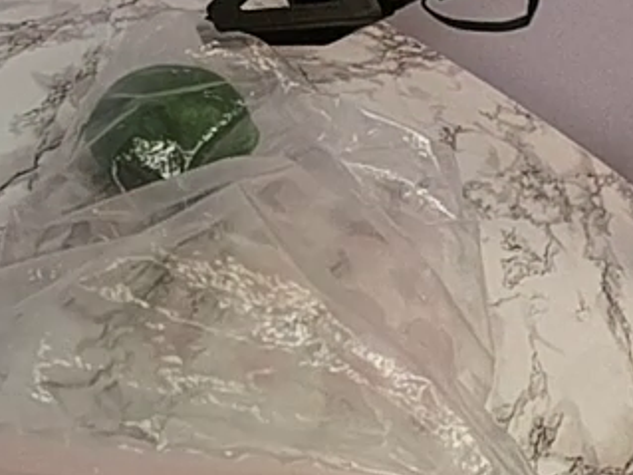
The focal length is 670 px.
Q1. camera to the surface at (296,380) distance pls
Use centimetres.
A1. 27.5

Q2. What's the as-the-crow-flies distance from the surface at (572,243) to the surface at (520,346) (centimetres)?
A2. 15.9

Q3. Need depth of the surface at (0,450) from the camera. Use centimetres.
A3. 19.7

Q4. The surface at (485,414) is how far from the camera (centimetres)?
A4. 30.6

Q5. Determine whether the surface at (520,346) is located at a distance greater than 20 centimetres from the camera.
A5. Yes.

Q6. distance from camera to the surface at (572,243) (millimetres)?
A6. 487

